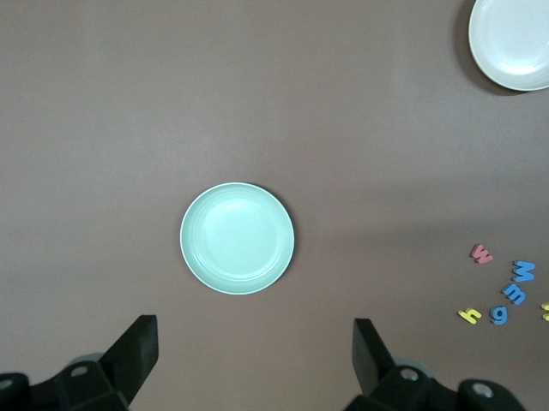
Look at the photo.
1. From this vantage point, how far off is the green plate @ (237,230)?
About 60.0 cm.
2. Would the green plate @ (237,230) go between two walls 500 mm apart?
yep
